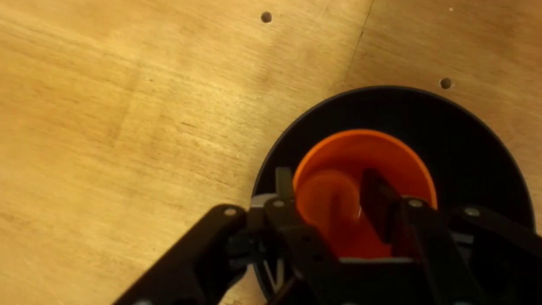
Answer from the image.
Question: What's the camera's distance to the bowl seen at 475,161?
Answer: 0.215 meters

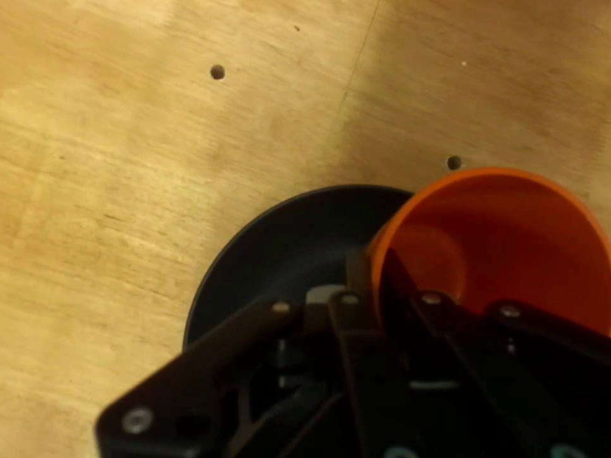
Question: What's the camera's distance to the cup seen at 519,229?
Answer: 0.185 meters

